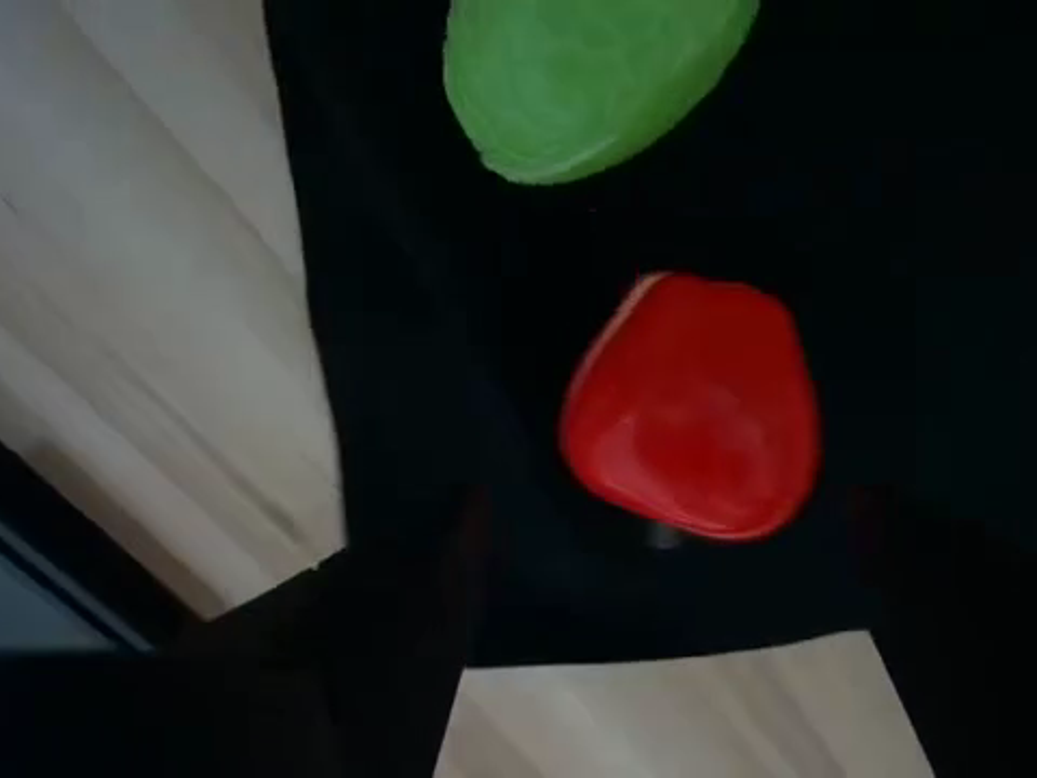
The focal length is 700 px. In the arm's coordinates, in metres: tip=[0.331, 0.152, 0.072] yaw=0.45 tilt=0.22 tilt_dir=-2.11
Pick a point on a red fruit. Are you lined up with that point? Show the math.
Red fruit: at (688, 411)
Where the gripper would land: (692, 423)
Offset right in the image ≈ -0.001 m
Offset up in the image ≈ 0.002 m
Image right, in the arm's axes = (cos(yaw), sin(yaw)) = (cos(0.45), sin(0.45)) = (0.900, 0.435)
Image up, in the arm's axes = (-sin(yaw), cos(yaw)) = (-0.435, 0.900)
Move = offset right * image right + offset up * image up = -0.001 * (0.900, 0.435) + 0.002 * (-0.435, 0.900) = (-0.002, 0.001) m
New position = tip + move = (0.331, 0.152) + (-0.002, 0.001) = (0.329, 0.153) m
Distance to move = sqrt((-0.002)^2 + 0.001^2) = 0.002 m
Lined up (within 0.02 m)? 0.002 < 0.02, so yes
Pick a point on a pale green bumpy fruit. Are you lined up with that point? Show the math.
Pale green bumpy fruit: at (573, 74)
Where the gripper would land: (692, 423)
Offset right in the image ≈ -0.021 m
Offset up in the image ≈ 0.062 m
Image right, in the arm's axes = (cos(yaw), sin(yaw)) = (cos(0.45), sin(0.45)) = (0.900, 0.435)
Image up, in the arm's axes = (-sin(yaw), cos(yaw)) = (-0.435, 0.900)
Move = offset right * image right + offset up * image up = -0.021 * (0.900, 0.435) + 0.062 * (-0.435, 0.900) = (-0.046, 0.047) m
New position = tip + move = (0.331, 0.152) + (-0.046, 0.047) = (0.285, 0.199) m
Distance to move = sqrt((-0.046)^2 + 0.047^2) = 0.066 m
Lined up (within 0.02 m)? 0.066 >= 0.02, so no
